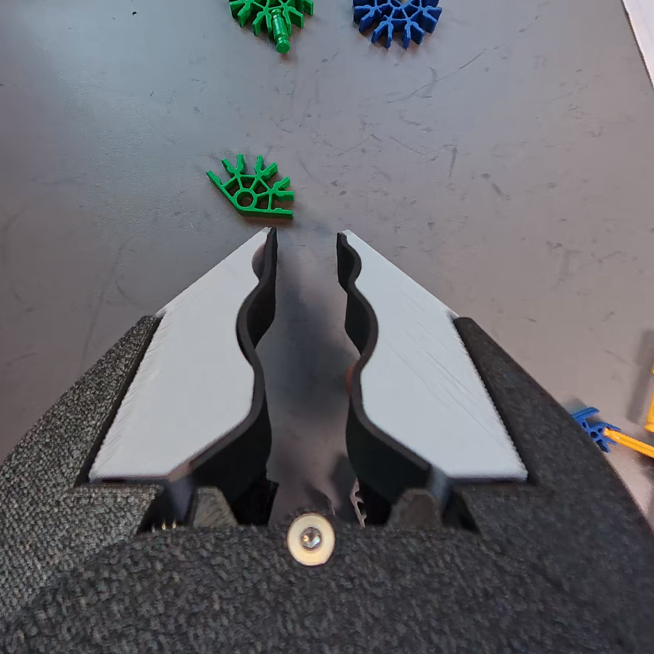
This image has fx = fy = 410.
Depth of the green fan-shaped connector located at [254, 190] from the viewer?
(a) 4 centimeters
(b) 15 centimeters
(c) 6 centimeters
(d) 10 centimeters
b

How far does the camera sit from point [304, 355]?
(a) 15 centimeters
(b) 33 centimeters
a

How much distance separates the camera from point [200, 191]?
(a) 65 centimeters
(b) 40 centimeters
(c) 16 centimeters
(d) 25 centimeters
c

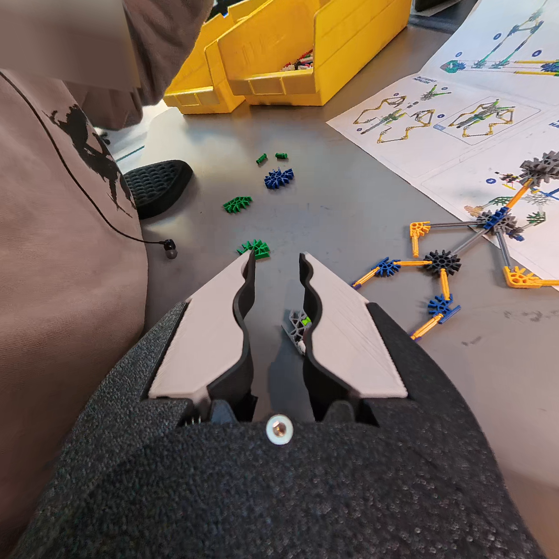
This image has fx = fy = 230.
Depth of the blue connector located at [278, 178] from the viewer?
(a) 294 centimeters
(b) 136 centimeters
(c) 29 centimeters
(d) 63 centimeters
c

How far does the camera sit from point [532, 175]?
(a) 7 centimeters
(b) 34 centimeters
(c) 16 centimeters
c

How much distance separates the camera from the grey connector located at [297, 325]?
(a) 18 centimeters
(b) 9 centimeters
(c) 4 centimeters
a

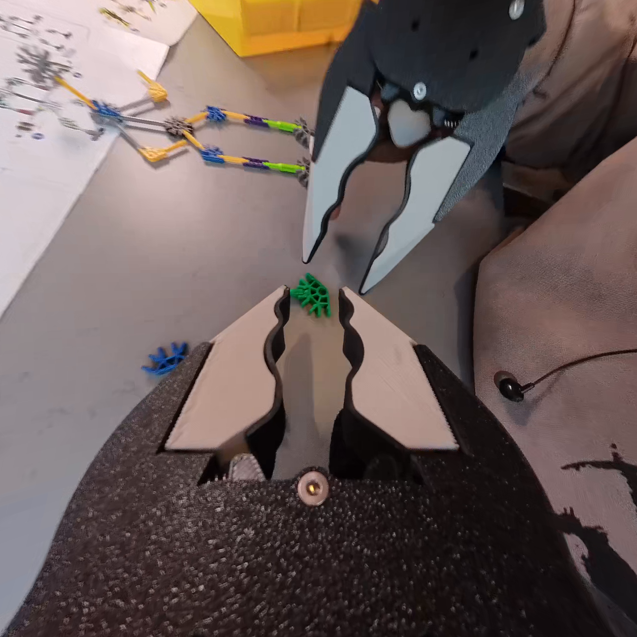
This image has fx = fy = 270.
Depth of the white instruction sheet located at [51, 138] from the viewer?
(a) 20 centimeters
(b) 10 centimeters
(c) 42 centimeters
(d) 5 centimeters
a

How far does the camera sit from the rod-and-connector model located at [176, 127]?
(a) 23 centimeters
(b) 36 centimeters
a

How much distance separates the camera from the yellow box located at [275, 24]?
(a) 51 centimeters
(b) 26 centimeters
b

